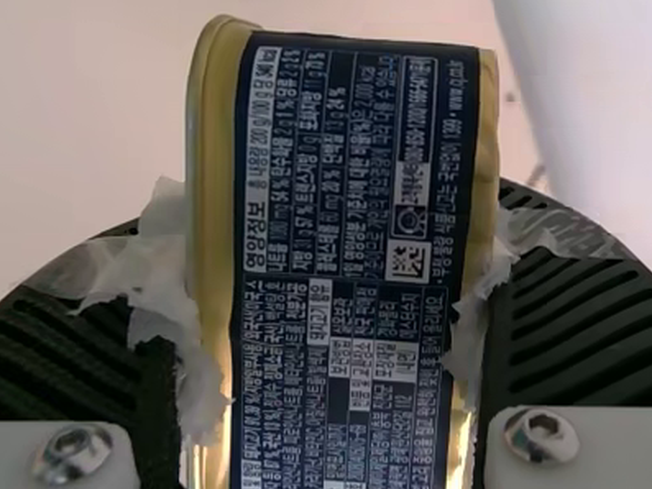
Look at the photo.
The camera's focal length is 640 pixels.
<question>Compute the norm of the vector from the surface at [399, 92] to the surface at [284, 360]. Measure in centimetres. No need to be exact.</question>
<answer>5 centimetres.</answer>
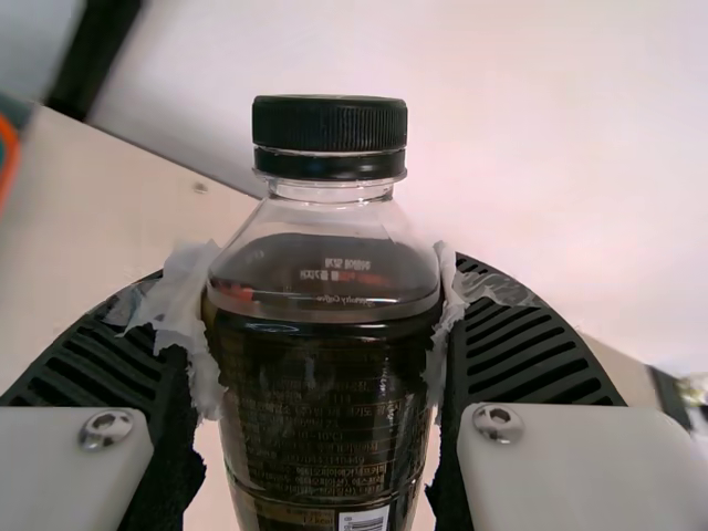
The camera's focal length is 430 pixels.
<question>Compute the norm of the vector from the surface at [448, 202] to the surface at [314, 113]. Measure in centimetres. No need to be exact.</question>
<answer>61 centimetres.</answer>
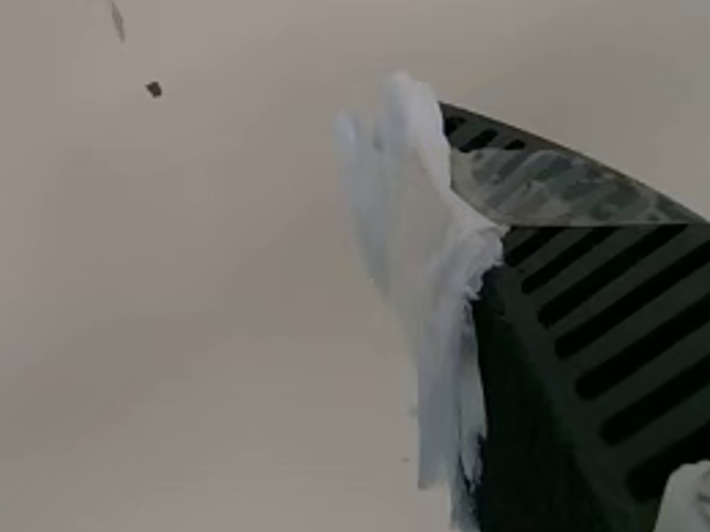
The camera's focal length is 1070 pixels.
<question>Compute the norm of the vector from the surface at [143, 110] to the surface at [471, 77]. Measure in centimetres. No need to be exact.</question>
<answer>10 centimetres.</answer>
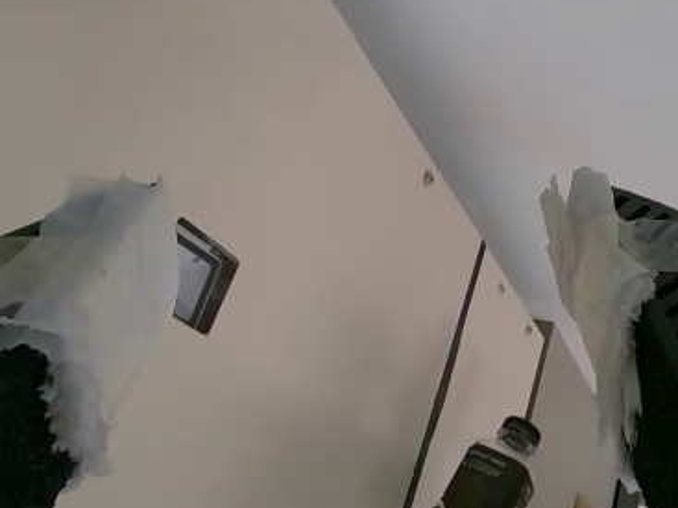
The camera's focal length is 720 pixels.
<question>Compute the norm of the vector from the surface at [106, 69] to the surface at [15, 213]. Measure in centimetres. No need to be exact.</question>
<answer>9 centimetres.</answer>
